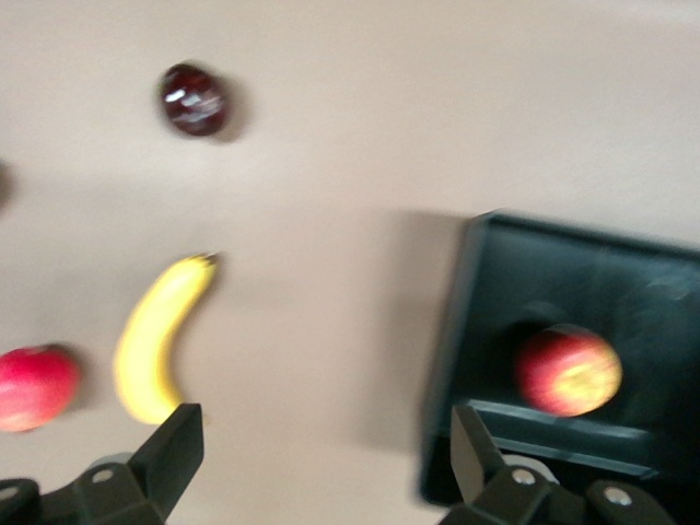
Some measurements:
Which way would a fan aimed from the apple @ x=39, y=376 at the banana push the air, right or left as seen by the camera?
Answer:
right
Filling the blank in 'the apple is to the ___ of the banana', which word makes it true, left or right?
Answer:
left
